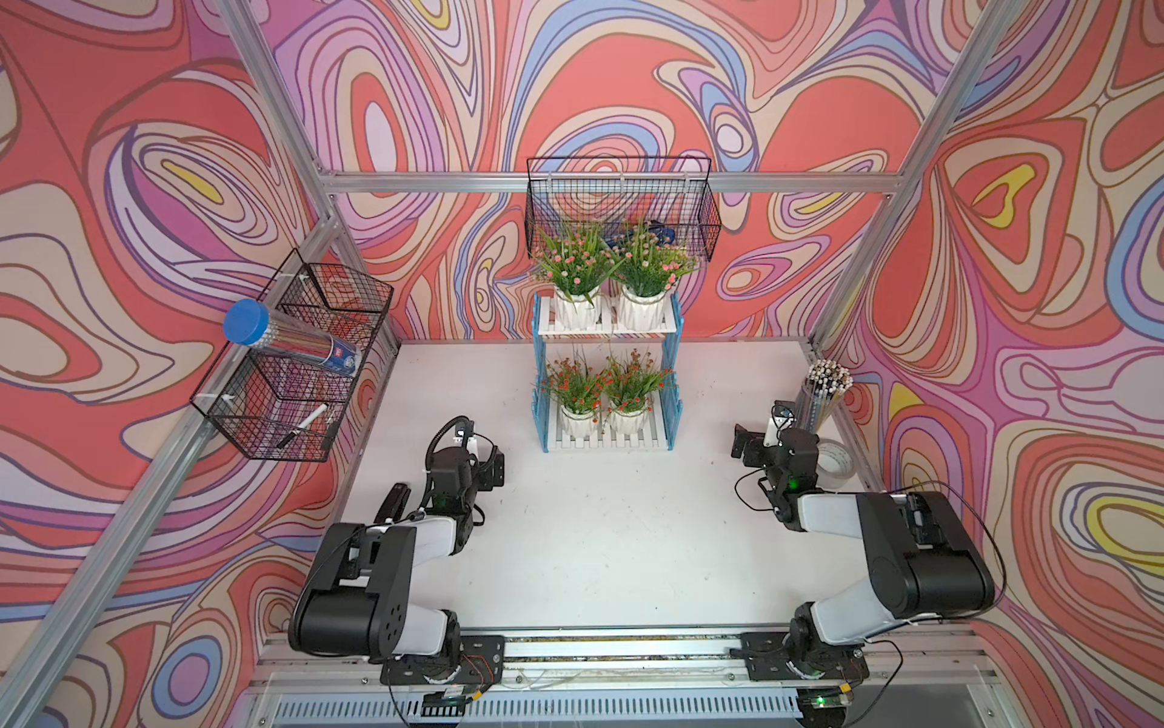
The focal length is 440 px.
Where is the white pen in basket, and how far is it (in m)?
(321, 410), 0.762 m
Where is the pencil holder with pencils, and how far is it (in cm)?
(826, 380), 90.0 cm
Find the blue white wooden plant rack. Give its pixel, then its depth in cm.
(612, 385), 92.8 cm
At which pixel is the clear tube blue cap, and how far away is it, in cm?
(248, 322), 63.8 cm
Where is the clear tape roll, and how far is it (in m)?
(835, 460), 0.987 m
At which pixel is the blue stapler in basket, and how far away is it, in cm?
(662, 233), 87.3 cm
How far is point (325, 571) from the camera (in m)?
0.456
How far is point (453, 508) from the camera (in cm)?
72.5
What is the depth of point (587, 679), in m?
0.740
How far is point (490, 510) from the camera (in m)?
0.916
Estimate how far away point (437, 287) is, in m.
1.131
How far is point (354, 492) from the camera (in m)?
0.956
